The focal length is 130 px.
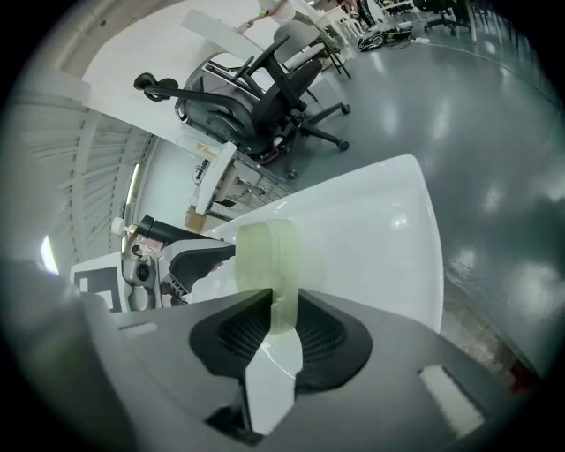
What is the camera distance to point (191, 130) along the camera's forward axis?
1.067 meters

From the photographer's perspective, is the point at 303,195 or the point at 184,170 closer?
the point at 303,195

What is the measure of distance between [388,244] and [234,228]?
25.7cm

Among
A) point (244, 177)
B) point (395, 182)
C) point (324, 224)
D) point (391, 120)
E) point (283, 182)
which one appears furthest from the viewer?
point (244, 177)

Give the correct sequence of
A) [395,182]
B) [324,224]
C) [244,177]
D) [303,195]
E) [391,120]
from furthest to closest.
[244,177] → [391,120] → [303,195] → [324,224] → [395,182]

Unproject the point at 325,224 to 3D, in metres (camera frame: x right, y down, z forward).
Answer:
(0.037, 0.002, 0.118)

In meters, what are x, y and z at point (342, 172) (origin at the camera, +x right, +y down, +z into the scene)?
(0.307, -0.265, 0.647)

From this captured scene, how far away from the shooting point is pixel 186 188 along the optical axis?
13.172ft

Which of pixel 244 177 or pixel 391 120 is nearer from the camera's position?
pixel 391 120

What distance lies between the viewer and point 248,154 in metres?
1.296

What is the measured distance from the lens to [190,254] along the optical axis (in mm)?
144

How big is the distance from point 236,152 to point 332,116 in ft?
2.558

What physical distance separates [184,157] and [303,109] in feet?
15.225

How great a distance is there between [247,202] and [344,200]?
72.08 inches

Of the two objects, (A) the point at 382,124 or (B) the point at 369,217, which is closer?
(B) the point at 369,217

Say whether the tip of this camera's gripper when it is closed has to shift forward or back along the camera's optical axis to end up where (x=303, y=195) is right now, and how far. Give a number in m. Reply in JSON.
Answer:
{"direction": "forward", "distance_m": 0.041}

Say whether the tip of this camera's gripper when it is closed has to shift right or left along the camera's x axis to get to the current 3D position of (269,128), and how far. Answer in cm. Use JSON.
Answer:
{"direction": "left", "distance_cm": 7.1}

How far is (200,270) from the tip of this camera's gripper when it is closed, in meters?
0.128

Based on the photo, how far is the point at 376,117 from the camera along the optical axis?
1.873 feet

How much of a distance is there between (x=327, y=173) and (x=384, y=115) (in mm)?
512

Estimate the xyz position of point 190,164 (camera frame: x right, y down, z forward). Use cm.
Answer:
(-318.0, -195.4, 371.2)

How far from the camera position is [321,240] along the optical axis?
4.60 inches

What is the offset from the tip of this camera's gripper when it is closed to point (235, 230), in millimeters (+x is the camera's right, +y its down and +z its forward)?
(-94, -36, 153)

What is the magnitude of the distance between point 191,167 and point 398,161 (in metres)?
5.255

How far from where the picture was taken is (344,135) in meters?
0.703

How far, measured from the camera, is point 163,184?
139.44 inches

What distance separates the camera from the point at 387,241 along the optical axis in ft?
0.257
